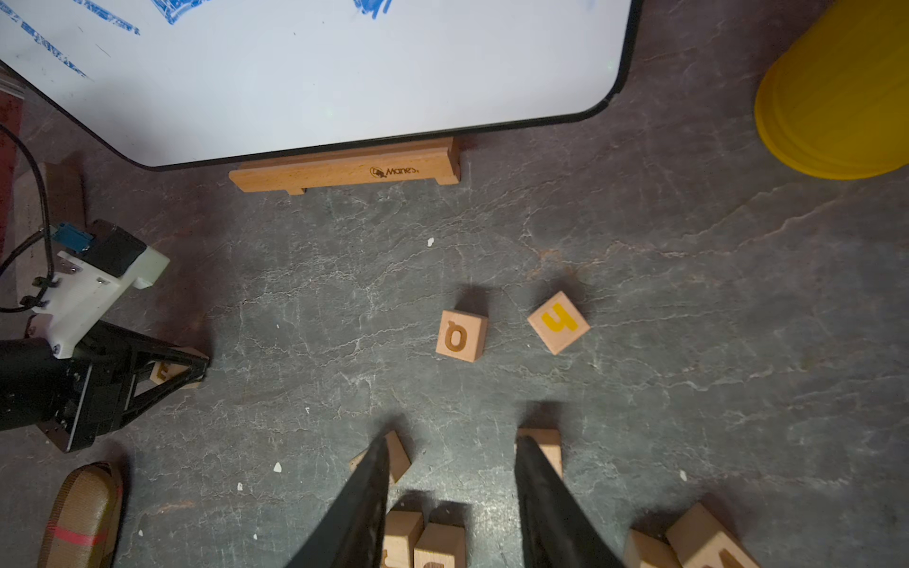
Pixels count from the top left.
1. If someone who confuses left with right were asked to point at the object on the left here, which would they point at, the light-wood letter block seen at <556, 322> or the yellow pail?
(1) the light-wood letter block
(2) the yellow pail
(2)
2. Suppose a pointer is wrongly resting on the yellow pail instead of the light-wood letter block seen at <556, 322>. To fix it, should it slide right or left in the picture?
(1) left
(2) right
(1)
